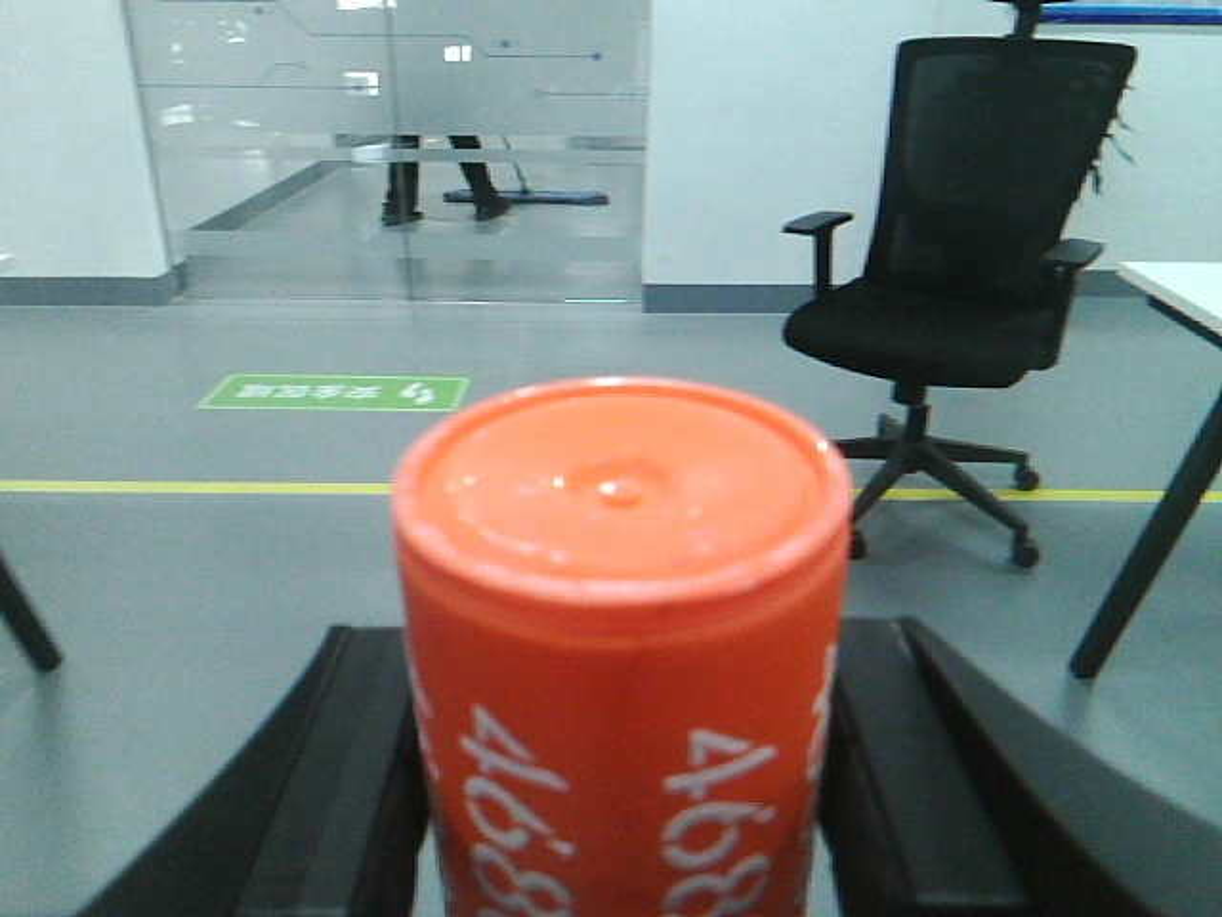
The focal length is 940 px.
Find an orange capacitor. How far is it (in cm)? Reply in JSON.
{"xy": [621, 650], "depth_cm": 7.5}
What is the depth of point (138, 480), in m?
2.29
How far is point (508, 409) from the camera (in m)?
0.10
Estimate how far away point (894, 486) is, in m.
2.33
